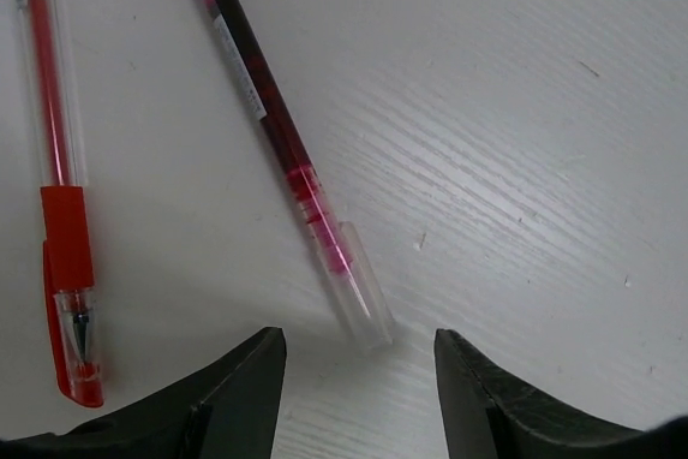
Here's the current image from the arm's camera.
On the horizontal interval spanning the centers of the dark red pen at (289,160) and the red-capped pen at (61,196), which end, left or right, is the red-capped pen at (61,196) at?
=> left
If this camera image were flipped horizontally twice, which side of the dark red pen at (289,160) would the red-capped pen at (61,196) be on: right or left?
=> left
